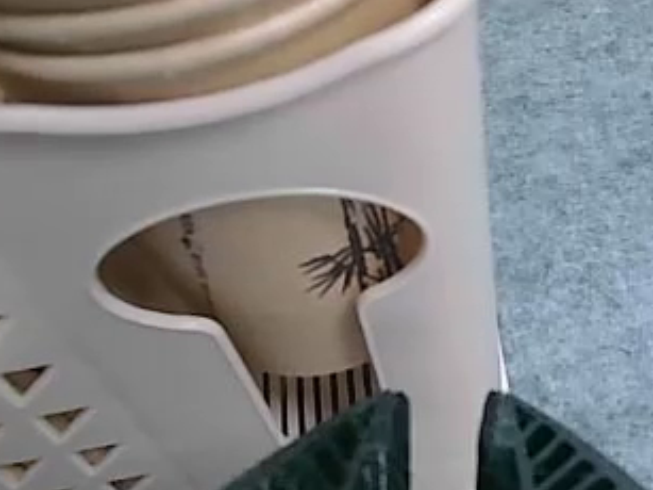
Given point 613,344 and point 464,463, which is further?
point 613,344

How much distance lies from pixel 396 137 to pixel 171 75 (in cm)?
2.9

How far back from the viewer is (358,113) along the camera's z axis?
118 mm

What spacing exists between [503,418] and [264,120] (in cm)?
4.6

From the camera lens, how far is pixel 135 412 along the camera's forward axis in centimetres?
18.0

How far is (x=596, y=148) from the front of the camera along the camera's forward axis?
31.9 centimetres

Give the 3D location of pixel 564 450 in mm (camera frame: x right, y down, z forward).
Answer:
(28, 24, 110)

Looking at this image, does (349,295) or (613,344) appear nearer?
(349,295)

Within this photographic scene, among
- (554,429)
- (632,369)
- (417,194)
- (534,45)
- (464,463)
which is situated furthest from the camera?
(534,45)

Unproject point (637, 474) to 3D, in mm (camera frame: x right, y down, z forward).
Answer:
(79, 58, 237)

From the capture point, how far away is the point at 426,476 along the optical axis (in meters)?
0.218

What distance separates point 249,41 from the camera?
0.365 ft

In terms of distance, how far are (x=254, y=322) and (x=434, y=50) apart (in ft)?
0.218

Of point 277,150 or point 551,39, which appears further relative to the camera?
point 551,39

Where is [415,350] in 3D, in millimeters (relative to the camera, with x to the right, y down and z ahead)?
(16, 19, 170)

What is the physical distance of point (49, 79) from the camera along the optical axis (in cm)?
11.8

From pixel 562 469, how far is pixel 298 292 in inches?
2.48

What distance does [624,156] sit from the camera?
314 mm

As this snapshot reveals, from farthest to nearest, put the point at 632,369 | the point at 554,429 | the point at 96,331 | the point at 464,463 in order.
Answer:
the point at 632,369
the point at 464,463
the point at 96,331
the point at 554,429

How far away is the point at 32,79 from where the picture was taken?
120 millimetres

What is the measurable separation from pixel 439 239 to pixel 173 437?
0.243 feet

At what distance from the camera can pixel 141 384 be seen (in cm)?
17.2

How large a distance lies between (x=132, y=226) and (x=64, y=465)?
8.0 cm
